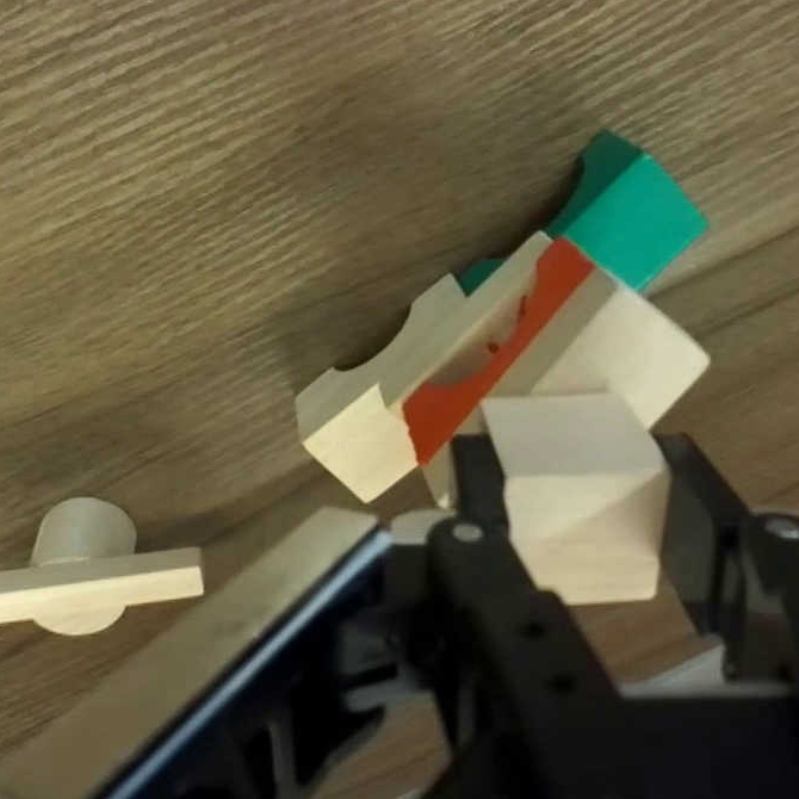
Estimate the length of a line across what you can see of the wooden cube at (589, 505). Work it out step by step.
Actual span ~ 4.2 cm
Endpoints: (563, 394), (613, 602)
Span in pixels = sqrt((613 - 563)**2 + (602 - 394)**2) = 214 px
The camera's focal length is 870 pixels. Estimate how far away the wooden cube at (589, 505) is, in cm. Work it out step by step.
Distance = focal length * actual span / span in pixels = 870 * 4.2 / 214 = 17.1 cm
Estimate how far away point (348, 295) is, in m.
0.261
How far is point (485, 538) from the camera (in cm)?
12.3
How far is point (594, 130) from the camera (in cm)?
25.1
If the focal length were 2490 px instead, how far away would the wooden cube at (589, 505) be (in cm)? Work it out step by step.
Distance = focal length * actual span / span in pixels = 2490 * 4.2 / 214 = 48.9 cm
